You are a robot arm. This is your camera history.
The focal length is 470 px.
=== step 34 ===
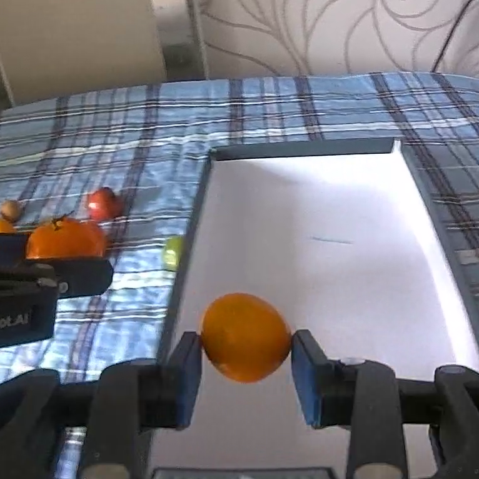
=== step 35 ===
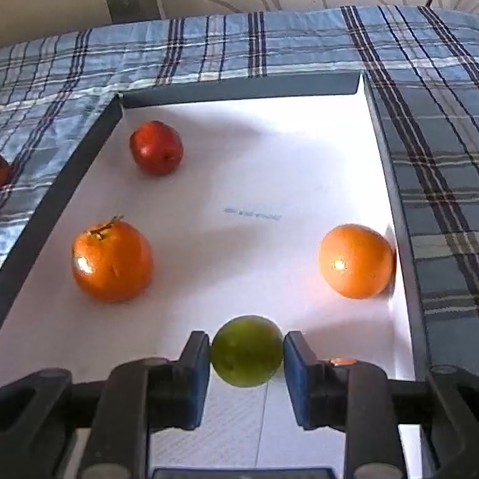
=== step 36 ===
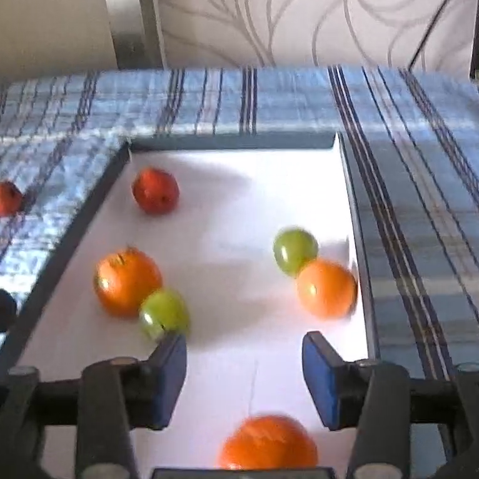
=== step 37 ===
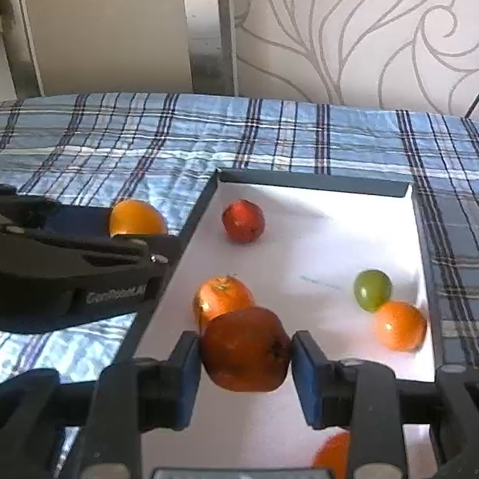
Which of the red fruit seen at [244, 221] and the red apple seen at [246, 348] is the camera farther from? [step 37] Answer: The red fruit.
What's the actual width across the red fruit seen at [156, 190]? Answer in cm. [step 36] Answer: 3.5 cm.
